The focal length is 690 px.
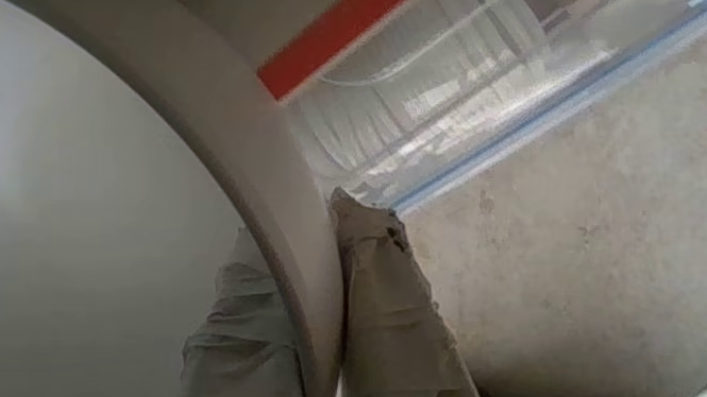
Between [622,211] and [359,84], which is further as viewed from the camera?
[622,211]

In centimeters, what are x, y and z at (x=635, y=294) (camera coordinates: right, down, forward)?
(25.2, 8.9, 64.7)

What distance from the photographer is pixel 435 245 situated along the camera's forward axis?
66.9 centimetres

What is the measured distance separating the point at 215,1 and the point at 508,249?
54.1cm

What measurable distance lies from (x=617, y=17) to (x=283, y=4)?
22.4 centimetres

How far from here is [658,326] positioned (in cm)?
65.3

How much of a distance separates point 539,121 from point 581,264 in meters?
0.34

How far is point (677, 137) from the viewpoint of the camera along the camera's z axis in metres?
0.59

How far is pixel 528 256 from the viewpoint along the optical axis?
65.2 centimetres

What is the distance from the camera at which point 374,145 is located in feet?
1.16

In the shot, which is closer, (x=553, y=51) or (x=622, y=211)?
(x=553, y=51)

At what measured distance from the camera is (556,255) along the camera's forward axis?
2.124 feet

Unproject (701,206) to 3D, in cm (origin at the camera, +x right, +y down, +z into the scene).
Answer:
(28.5, 0.9, 60.8)

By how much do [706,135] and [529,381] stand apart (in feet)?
0.91

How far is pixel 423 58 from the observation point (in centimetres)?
34.4

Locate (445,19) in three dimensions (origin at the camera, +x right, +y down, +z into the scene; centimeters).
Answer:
(4.2, -8.3, 33.9)

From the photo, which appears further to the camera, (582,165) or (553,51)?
(582,165)

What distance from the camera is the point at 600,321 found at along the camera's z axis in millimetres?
662

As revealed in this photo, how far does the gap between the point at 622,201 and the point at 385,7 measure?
1.708 ft

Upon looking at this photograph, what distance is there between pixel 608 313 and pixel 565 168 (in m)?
0.15

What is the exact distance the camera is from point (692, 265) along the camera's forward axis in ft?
2.06
